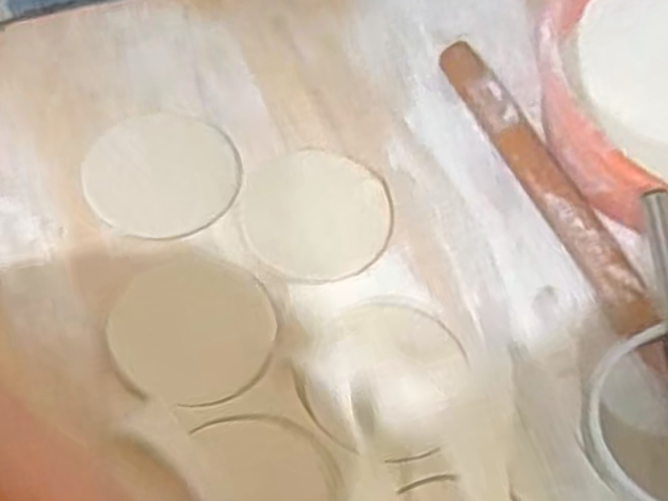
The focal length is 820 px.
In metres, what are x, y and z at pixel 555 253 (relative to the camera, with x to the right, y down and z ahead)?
(0.171, 0.004, 0.678)

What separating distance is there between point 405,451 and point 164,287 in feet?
0.705

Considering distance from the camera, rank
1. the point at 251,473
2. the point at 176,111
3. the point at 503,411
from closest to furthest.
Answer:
the point at 251,473, the point at 503,411, the point at 176,111

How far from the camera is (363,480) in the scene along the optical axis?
55.9cm

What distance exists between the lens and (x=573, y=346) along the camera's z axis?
0.638 metres

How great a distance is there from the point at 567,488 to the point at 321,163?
1.025 feet

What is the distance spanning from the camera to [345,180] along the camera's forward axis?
68.7cm

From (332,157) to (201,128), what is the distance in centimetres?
11.2

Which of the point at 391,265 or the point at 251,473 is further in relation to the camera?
the point at 391,265

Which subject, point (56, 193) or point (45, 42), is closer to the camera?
point (56, 193)

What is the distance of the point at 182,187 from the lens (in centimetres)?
65.5

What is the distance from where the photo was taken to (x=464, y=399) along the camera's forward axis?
601 mm

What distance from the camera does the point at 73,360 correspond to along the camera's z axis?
561 millimetres

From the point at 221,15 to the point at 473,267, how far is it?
325 millimetres

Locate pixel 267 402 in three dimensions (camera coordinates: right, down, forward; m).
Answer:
(-0.049, 0.109, 0.576)

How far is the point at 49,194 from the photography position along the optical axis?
63.6 centimetres

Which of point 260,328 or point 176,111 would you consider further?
point 176,111

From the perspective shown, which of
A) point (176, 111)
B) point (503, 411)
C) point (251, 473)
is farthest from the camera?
point (176, 111)

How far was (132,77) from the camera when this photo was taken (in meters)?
0.698

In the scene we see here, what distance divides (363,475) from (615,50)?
0.417 meters

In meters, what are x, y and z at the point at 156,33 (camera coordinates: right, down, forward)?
(-0.161, -0.192, 0.734)

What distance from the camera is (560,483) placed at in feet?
1.931

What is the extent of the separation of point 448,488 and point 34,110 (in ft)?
1.453
